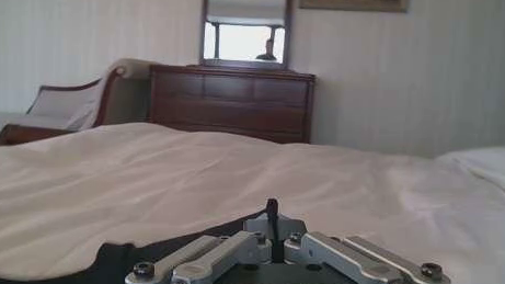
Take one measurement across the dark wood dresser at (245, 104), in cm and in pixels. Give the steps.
Real span ≈ 114.3 cm
Opposite edges: (151, 100), (312, 108)
Span in the image = √((312 − 151)² + (108 − 100)²) = 161 px
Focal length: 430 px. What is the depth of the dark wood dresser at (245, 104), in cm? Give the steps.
Distance from the camera = focal length × real span ÷ span in the image = 430 × 114.3 ÷ 161 = 305.3 cm
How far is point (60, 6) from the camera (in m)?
3.641
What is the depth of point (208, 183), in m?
0.753
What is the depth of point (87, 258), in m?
0.429
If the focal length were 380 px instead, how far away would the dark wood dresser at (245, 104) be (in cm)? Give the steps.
Distance from the camera = focal length × real span ÷ span in the image = 380 × 114.3 ÷ 161 = 269.8 cm
